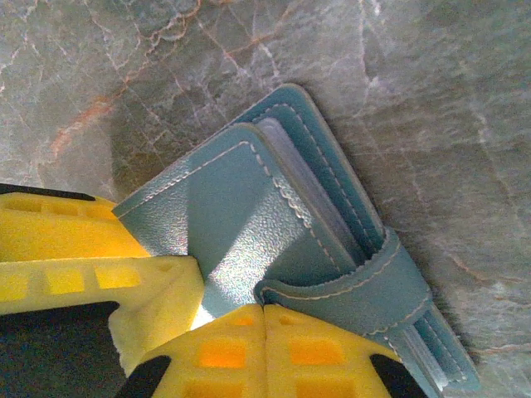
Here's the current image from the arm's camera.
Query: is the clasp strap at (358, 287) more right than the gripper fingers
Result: Yep
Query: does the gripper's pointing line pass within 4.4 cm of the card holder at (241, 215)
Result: Yep
